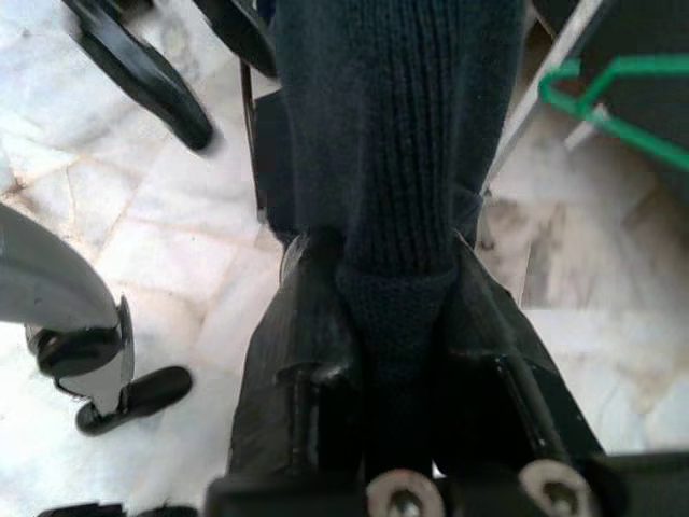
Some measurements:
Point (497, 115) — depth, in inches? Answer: 3.3 in.
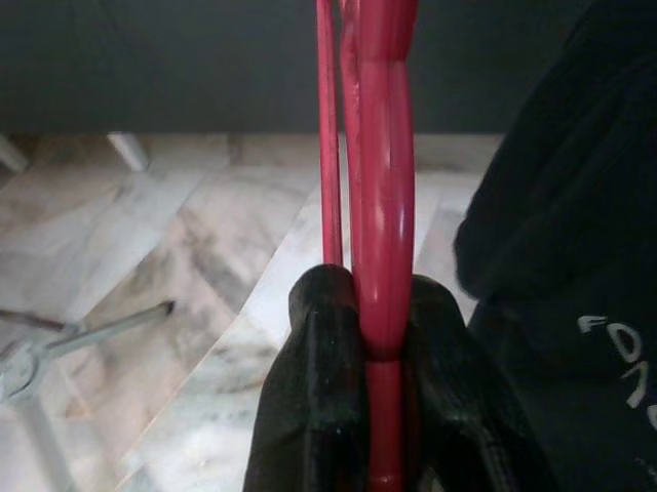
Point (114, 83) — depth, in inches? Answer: 32.6 in.
